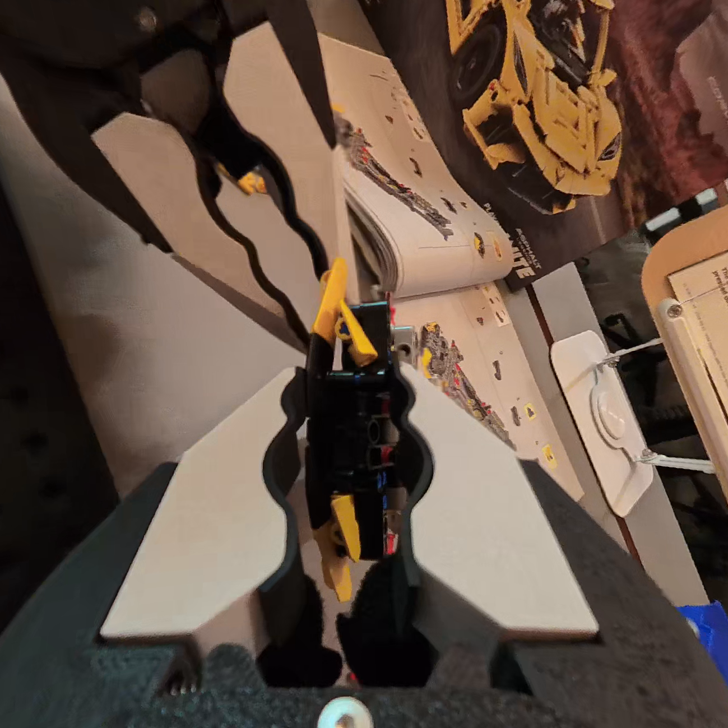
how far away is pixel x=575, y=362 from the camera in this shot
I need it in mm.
587 millimeters.
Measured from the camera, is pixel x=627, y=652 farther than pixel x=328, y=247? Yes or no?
No.
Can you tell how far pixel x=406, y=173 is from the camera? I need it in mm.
472 millimeters.
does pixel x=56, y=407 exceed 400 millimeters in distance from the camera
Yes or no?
No.
